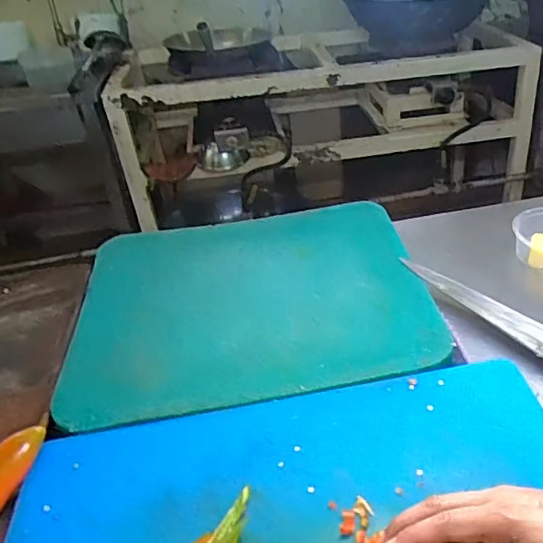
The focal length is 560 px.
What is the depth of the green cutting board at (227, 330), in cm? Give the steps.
Edges: (52, 402), (452, 332)
Real size ≈ 47.6 cm
Size in the image = √((452 − 52)² + (402 − 332)²) = 406 px
Depth = focal length × real size ÷ size in the image = 560 × 47.6 ÷ 406 = 65.7 cm
